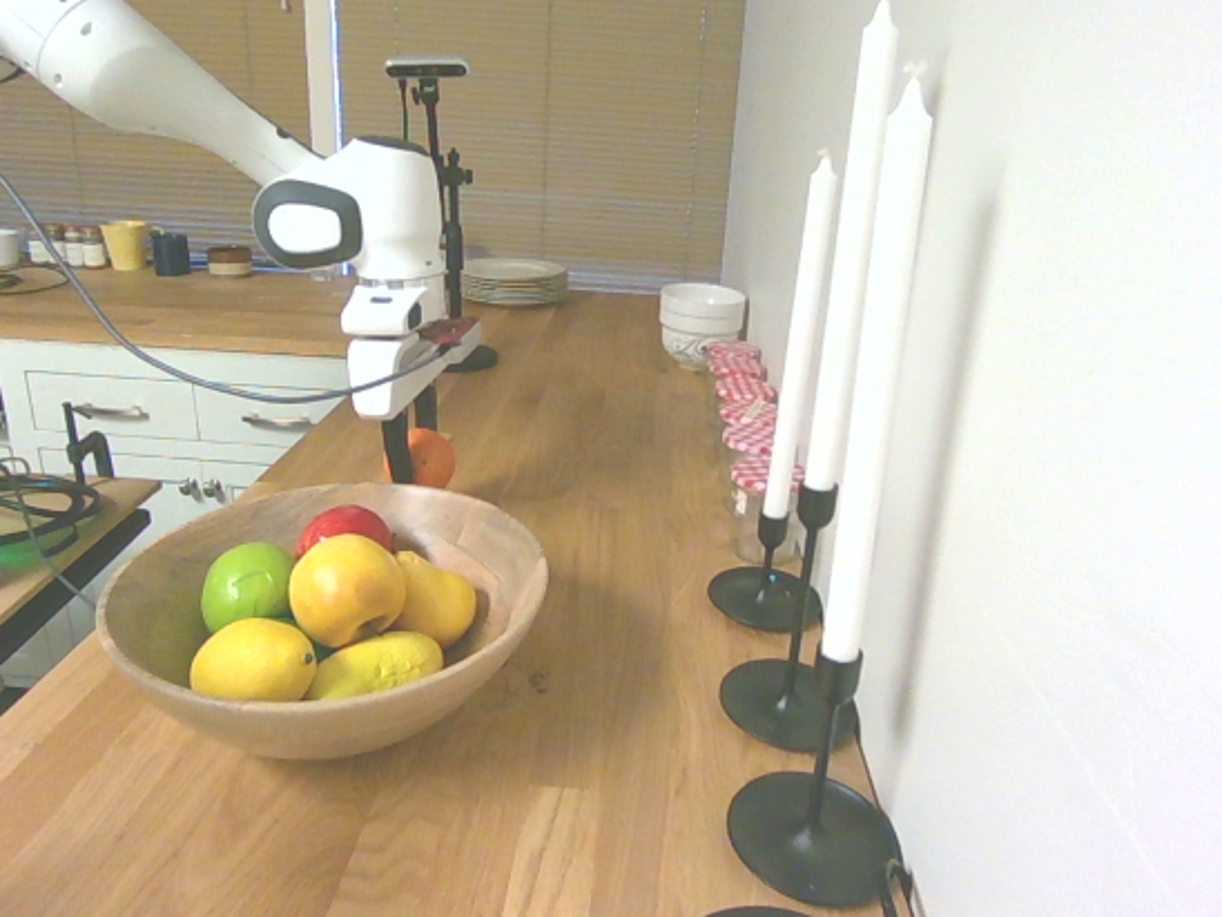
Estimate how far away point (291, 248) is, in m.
0.823
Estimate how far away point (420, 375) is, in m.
0.897
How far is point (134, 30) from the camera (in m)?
0.798
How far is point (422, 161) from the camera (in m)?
0.826
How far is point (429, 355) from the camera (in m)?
0.922
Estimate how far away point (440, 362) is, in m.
0.958
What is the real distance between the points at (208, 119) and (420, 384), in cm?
34.4
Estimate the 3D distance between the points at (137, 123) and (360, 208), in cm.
23.4
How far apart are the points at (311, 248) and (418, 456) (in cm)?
26.8
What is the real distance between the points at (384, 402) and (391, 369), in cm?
3.3
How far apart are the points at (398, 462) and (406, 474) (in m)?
0.015
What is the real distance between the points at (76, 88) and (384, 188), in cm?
28.7
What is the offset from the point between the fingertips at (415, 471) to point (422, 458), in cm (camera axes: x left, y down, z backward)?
-0.2, -1.2, -2.9
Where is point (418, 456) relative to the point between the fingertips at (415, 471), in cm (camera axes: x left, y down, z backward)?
0.3, -1.5, -2.9
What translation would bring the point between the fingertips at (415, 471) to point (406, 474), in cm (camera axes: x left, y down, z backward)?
0.0, -0.2, 4.5
